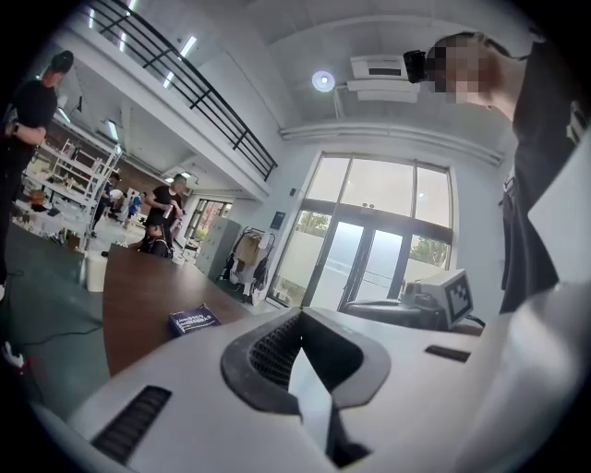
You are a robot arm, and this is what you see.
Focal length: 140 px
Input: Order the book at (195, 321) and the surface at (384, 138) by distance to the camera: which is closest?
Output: The book at (195, 321)
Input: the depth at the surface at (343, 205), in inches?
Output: 121.8 in
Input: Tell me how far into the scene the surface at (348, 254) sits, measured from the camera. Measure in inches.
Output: 109.5 in
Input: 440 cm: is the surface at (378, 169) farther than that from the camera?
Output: No
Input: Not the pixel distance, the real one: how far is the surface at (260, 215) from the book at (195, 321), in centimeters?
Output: 334.4 cm
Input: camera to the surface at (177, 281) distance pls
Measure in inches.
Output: 29.7 in
